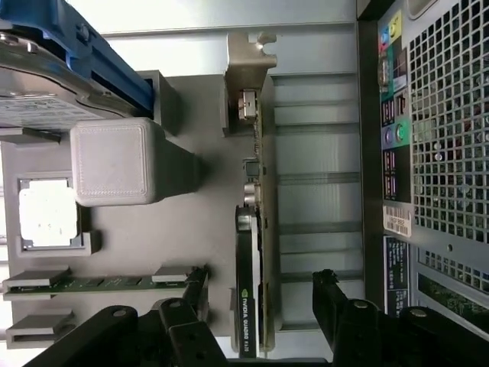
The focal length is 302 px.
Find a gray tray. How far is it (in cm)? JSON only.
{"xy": [206, 229], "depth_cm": 24.1}
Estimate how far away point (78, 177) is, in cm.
9.8
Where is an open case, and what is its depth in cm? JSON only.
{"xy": [451, 138], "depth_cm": 14.9}
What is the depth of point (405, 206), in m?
0.196
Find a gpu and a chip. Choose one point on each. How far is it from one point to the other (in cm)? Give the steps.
Gpu: at (254, 200), depth ≈ 16.6 cm
Chip: at (47, 214), depth ≈ 22.5 cm
Difference in the image plane ≈ 15.5 cm
Depth difference = 22.5 - 16.6 = 5.9 cm
Straight-line distance = sqrt(difference in the image plane^2 + depth difference^2) = sqrt(15.5^2 + 5.9^2) = 16.6 cm
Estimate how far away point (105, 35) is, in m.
0.243
